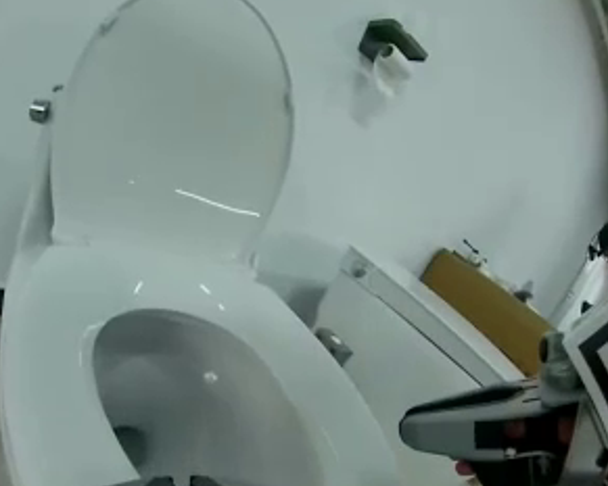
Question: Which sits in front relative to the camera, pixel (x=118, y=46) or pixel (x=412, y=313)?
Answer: Pixel (x=118, y=46).

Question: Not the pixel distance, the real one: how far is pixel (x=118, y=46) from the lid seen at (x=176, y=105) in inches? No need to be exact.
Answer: 4 in.

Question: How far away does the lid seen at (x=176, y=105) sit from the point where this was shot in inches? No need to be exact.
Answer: 16 in.

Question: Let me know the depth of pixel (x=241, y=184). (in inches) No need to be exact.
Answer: 19 in.

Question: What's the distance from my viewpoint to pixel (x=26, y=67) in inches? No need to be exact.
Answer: 18 in.

